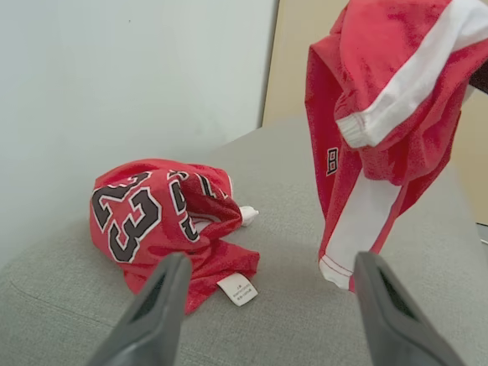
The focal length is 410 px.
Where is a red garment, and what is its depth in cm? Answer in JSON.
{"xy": [400, 54], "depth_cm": 23.5}
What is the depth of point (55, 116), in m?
0.678
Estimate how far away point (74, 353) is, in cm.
35.9
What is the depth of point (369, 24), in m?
0.243
